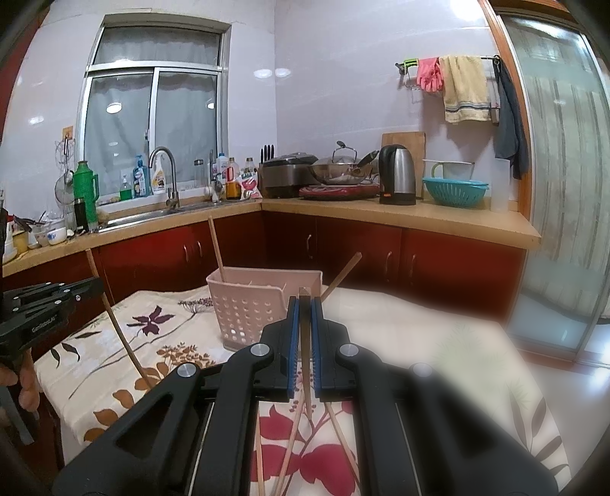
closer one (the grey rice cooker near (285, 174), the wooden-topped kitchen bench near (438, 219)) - The wooden-topped kitchen bench.
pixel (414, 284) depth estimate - 66.3 centimeters.
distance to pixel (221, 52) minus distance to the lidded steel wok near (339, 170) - 34.0 centimeters.
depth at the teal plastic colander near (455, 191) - 73.9 centimeters.
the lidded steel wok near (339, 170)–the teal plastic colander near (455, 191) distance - 51.6 centimeters.
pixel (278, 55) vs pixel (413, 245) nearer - Pixel (413, 245).
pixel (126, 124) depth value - 111.0 centimeters.
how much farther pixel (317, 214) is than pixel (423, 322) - 43.4 centimeters.
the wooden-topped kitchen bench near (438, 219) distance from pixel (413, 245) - 11.5 centimeters.
